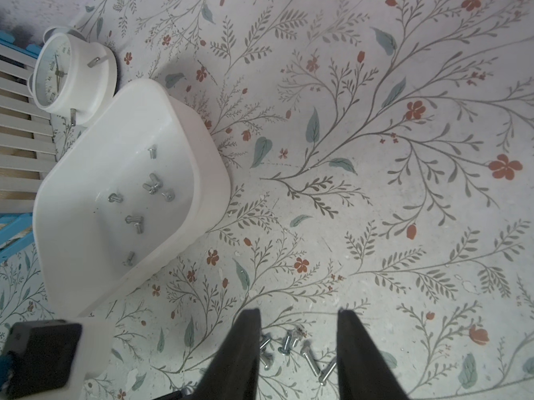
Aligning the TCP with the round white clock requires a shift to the left.
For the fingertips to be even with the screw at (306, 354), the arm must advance 0.08 meters.
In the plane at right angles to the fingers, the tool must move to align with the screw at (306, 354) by 0.01 meters right and 0.15 meters down.
